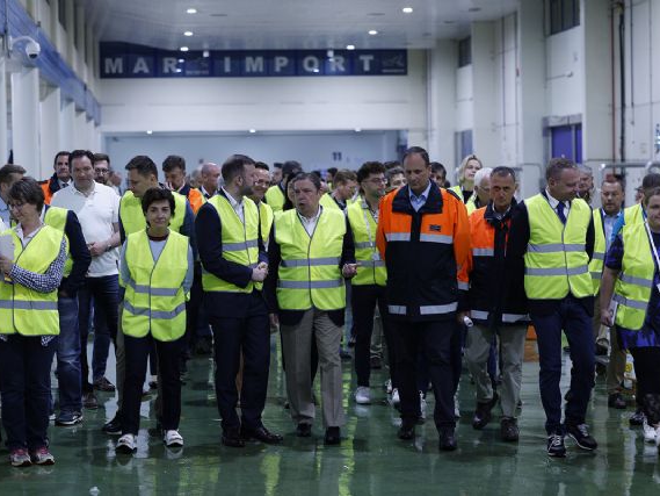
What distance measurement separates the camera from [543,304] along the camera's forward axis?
6850 millimetres

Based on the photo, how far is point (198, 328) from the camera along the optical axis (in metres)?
11.3

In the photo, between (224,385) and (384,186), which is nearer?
(224,385)

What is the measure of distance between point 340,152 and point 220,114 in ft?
12.5

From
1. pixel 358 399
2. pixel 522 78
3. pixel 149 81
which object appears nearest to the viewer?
pixel 358 399

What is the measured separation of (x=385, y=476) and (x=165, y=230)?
1905 mm

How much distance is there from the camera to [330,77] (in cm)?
3120

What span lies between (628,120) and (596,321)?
35.4ft

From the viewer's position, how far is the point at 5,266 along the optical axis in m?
6.39

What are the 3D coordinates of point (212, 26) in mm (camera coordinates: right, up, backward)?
(-2594, 4906, -26464)

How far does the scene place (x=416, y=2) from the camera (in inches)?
930

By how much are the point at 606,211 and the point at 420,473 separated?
384 cm

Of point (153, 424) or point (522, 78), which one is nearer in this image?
point (153, 424)

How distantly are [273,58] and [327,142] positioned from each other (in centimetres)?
300

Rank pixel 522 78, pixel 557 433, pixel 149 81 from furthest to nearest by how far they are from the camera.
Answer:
1. pixel 149 81
2. pixel 522 78
3. pixel 557 433

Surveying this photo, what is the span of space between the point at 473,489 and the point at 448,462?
0.63 m

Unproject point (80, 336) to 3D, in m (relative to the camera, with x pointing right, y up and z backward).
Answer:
(-1.72, -0.61, -8.23)

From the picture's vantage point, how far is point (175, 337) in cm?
691

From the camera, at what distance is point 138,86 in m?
30.8

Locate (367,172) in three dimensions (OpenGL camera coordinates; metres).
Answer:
(0.27, 0.54, -8.63)

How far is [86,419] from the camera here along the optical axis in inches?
312

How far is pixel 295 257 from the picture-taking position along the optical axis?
23.8 ft
